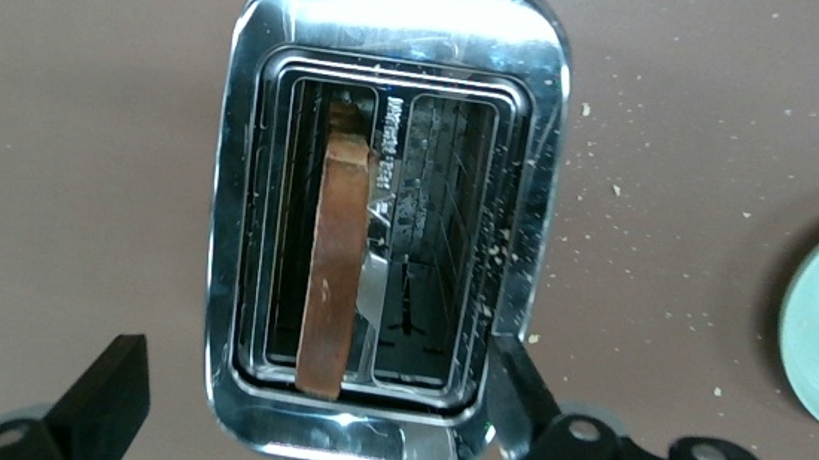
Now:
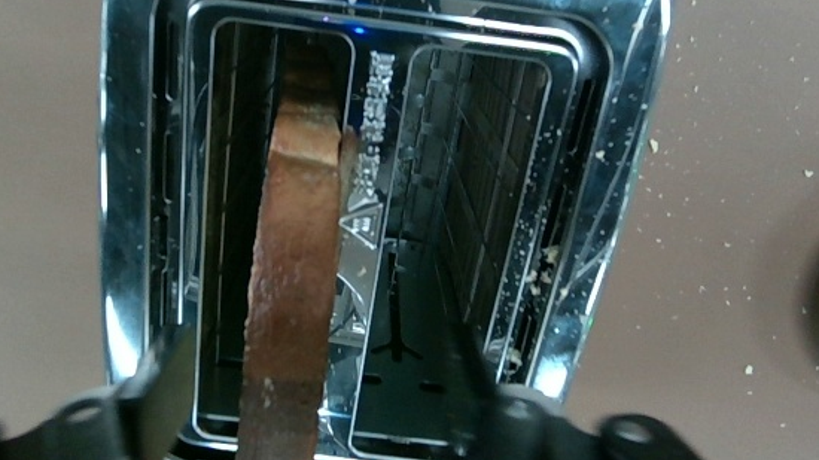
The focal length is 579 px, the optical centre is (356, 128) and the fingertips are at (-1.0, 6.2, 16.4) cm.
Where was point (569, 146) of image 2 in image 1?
[514, 159]
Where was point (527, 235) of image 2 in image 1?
[489, 217]
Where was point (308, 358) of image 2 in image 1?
[349, 275]
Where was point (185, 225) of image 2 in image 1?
[268, 207]
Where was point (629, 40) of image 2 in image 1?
[543, 91]
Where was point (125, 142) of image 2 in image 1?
[235, 153]
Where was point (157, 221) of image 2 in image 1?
[249, 207]
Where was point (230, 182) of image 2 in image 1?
[295, 185]
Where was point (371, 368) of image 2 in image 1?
[387, 337]
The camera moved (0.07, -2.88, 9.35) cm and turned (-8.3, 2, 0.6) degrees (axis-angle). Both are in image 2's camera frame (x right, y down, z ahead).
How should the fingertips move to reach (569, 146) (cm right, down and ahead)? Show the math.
In image 1: (514, 159)
Lens distortion: small
Corrected for the turn = (514, 159) rotated by (8.3, -2, -0.6) degrees = (493, 73)
Disparity in x = 493 - 569 = -76 px
Pixels from centre = 493 - 356 = 137 px
Depth = (focal length × move right - pixels from centre × move ahead) / disparity = (579 × 0.07 - 137 × 9.35) / (-76) = (40.53 - 1280.95) / (-76) = -1240.42 / (-76) = 16.3 cm
Right of the camera = (x - centre x) × depth / focal length = (569 - 356) × 16.3 / 579 = 6.0 cm
Down from the camera = (y - centre y) × depth / focal length = (146 - 128) × 16.3 / 579 = 0.5 cm
Offset = (right, down, depth) - fingertips = (6.0, 0.5, 16.3) - (-1.0, 6.2, 16.4) = (7.0, -5.7, -0.1) cm
Would the fingertips close on that exact spot? no
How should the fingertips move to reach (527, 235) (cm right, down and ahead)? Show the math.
In image 1: (489, 217)
Lens distortion: small
Corrected for the turn = (489, 217) rotated by (8.3, -2, -0.6) degrees = (467, 131)
Disparity in y = 131 - 235 = -104 px
Pixels from centre = 131 - 128 = 3 px
Depth = (focal length × move down - pixels from centre × move ahead) / disparity = (579 × (-2.88) - 3 × 9.35) / (-104) = (-1667.52 - 28.05) / (-104) = -1695.57 / (-104) = 16.3 cm
Right of the camera = (x - centre x) × depth / focal length = (527 - 356) × 16.3 / 579 = 4.8 cm
Down from the camera = (y - centre y) × depth / focal length = (235 - 128) × 16.3 / 579 = 3.0 cm
Offset = (right, down, depth) - fingertips = (4.8, 3.0, 16.3) - (-1.0, 6.2, 16.4) = (5.8, -3.2, -0.1) cm
Would the fingertips close on that exact spot? no
